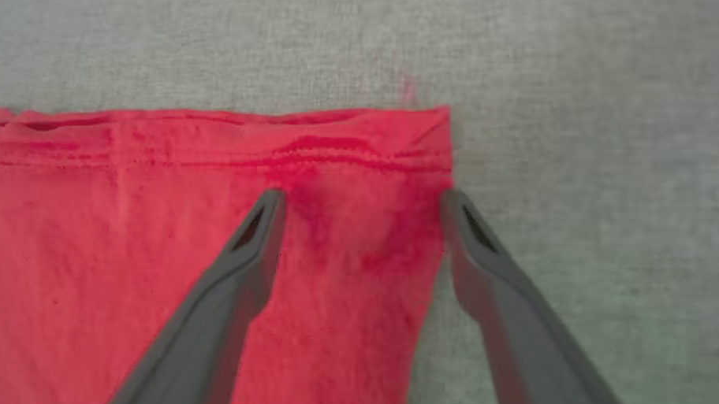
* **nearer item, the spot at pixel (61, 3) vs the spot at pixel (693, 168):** the spot at pixel (693, 168)
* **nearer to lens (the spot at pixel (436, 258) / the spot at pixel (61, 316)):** the spot at pixel (436, 258)
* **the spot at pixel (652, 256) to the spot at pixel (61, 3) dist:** 271 millimetres
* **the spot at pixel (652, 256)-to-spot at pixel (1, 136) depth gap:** 63 millimetres
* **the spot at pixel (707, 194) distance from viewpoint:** 104 millimetres
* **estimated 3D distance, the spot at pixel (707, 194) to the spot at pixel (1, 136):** 272 millimetres
